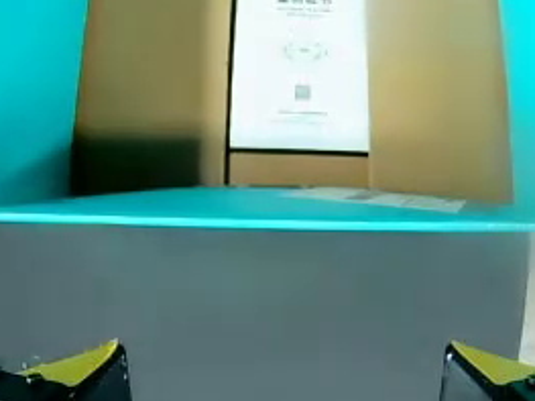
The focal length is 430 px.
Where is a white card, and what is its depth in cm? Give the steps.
Location: (298, 55)
Edges: (232, 60), (367, 63)
Apparent size = √((367 − 232)² + (63 − 60)²) = 135 px
Actual size ≈ 11.3 cm
Depth = focal length × actual size / apparent size = 430 × 11.3 / 135 = 36.0 cm
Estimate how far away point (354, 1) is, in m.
0.347
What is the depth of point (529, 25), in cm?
29.7
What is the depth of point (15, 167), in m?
0.251
